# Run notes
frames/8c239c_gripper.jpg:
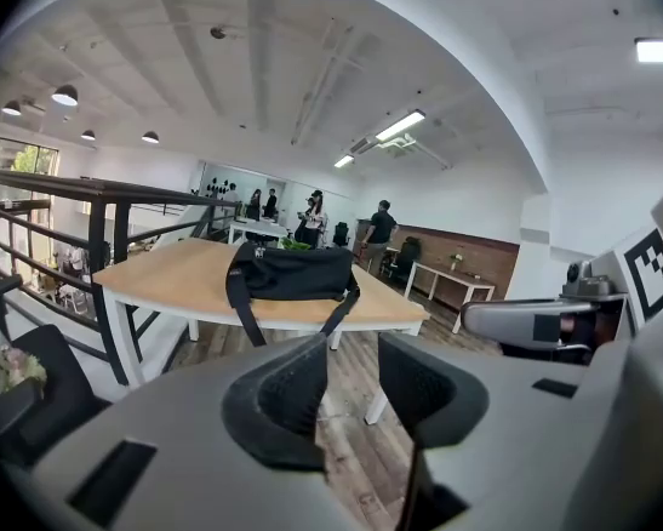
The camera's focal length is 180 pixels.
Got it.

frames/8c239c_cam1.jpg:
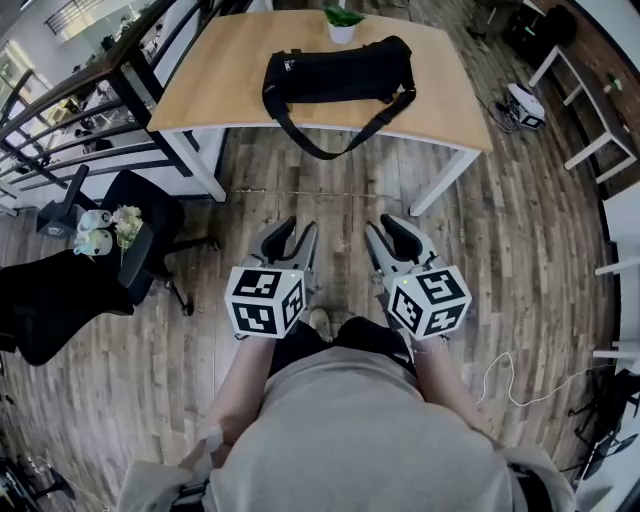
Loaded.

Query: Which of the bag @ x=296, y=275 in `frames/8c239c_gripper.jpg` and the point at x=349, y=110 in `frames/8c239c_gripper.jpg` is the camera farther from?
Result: the point at x=349, y=110 in `frames/8c239c_gripper.jpg`
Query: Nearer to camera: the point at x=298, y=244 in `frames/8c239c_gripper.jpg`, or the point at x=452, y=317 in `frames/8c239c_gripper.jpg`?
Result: the point at x=298, y=244 in `frames/8c239c_gripper.jpg`
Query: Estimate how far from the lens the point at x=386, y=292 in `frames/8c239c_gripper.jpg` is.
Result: 0.89m
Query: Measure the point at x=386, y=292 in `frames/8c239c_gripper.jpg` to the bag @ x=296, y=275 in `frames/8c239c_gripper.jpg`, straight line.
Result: 0.48m
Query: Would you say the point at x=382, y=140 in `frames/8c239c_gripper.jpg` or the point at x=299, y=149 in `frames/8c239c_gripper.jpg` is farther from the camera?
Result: the point at x=299, y=149 in `frames/8c239c_gripper.jpg`
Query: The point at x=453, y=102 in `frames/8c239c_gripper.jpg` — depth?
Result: 1.72m
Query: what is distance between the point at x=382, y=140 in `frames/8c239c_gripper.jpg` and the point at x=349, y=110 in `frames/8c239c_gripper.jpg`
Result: 1.09m
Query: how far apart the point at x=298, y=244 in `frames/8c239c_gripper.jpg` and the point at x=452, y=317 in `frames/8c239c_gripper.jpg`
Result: 3.01m
